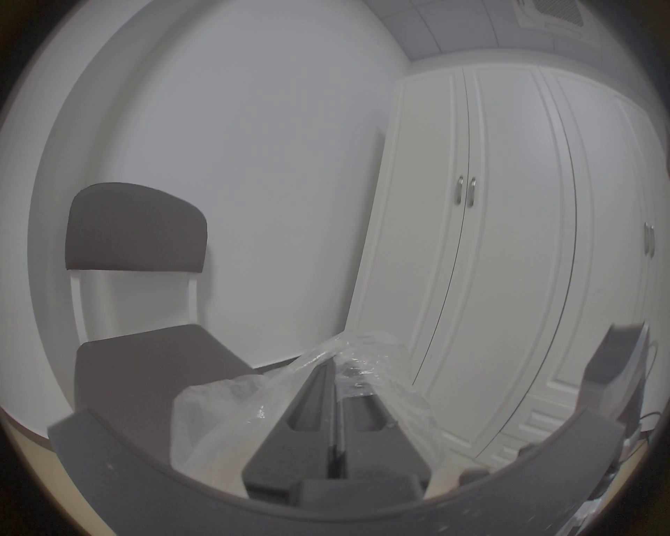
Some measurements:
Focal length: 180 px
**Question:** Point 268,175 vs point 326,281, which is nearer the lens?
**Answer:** Point 268,175.

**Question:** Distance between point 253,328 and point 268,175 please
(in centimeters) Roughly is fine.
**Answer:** ~65 cm.

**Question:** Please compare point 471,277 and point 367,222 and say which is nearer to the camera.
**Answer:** Point 471,277.

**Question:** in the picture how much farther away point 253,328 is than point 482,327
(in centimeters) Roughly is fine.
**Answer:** ~27 cm.

